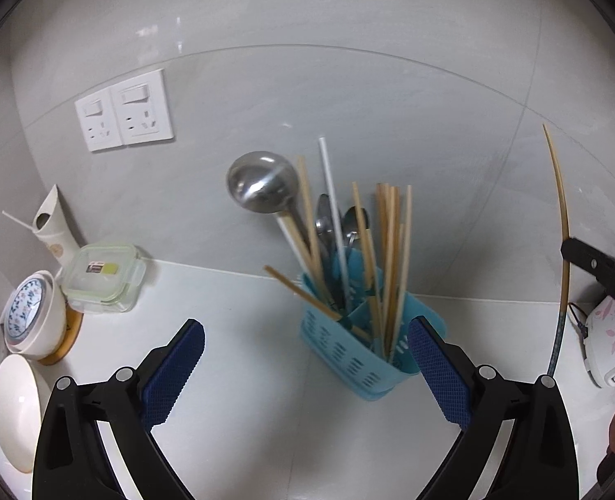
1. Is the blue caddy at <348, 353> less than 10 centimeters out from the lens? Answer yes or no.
no
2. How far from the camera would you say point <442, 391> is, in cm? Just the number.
7
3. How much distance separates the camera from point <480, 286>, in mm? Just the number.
374
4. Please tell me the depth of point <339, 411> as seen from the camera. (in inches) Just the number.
11
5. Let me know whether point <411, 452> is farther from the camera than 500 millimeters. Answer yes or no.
no
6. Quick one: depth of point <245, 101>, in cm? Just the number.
22
